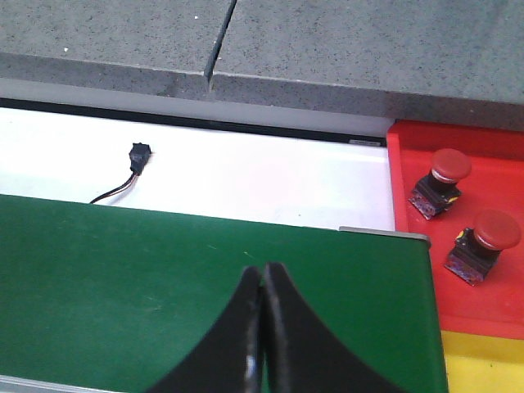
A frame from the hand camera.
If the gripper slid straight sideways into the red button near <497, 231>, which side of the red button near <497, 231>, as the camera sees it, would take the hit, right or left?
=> Left
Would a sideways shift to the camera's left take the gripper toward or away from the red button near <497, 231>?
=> Away from
